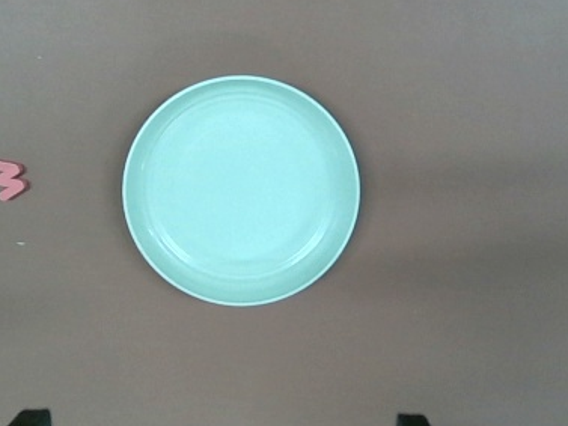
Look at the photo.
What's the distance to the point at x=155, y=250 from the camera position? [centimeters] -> Estimated at 50.5 centimeters.
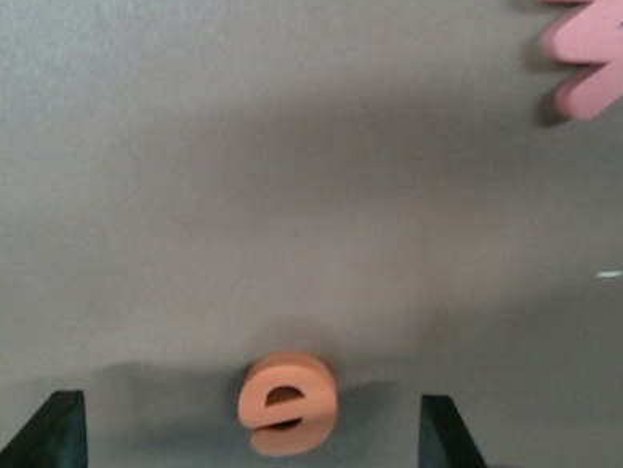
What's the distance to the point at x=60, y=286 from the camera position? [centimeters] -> Estimated at 16.0 centimeters.
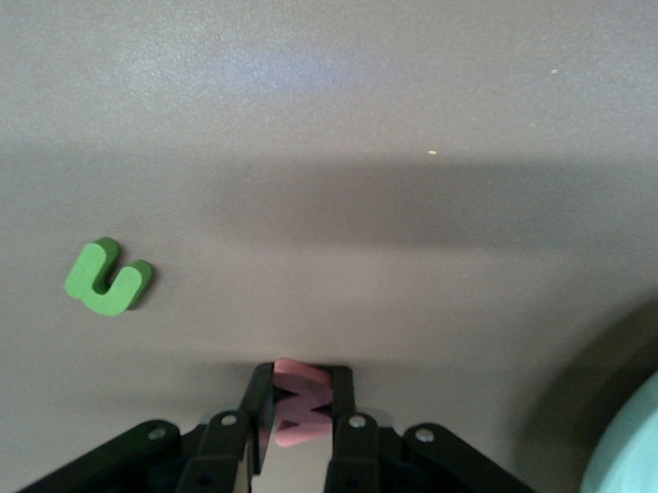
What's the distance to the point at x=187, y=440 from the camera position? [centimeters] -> Estimated at 11.6 centimeters.
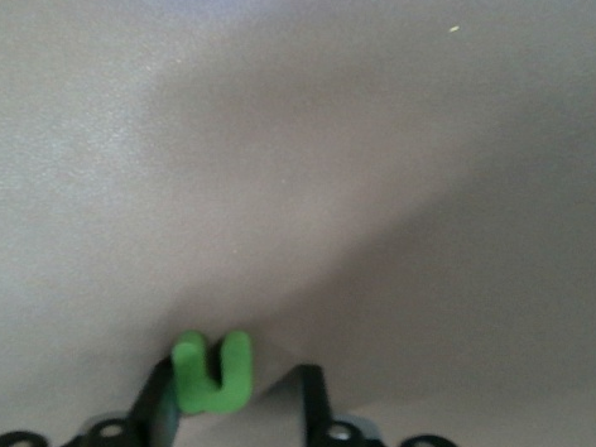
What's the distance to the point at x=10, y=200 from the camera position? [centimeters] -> Estimated at 14.1 centimeters.
